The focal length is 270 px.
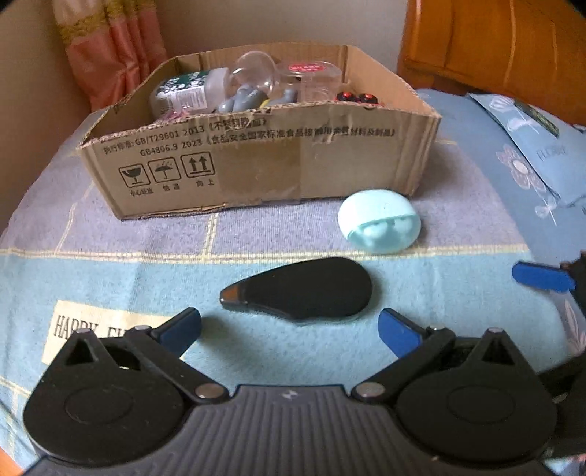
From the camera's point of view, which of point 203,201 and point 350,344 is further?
point 203,201

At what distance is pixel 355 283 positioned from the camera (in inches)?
6.04

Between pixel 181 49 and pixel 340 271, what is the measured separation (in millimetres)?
916

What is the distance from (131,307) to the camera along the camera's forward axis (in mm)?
154

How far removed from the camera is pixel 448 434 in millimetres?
40

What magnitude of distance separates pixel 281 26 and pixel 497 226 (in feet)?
2.715

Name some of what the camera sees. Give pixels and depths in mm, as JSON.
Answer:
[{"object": "bottle", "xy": [187, 92], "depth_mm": 232}, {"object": "striped cloth", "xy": [110, 238], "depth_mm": 187}, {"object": "cardboard box", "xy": [256, 161], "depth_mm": 169}, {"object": "black teardrop-shaped case", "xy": [300, 289], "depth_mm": 152}, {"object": "pale mint oval case", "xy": [379, 222], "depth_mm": 169}]

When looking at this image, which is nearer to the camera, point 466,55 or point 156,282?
point 156,282

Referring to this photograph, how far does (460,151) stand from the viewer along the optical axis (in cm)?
26.5

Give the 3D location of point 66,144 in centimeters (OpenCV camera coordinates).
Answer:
(-33.5, -15.3, 28.6)

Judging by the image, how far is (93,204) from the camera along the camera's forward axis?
20.9 cm

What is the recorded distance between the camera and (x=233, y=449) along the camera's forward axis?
0.133 feet

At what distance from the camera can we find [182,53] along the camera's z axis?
0.682 m

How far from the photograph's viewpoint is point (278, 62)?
1.026 ft

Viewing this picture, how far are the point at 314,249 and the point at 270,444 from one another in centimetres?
14.5

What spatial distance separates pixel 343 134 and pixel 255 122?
54 millimetres

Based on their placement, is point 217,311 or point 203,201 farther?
point 203,201

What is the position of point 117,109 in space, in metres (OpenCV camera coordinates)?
(-0.147, -0.116, 0.177)
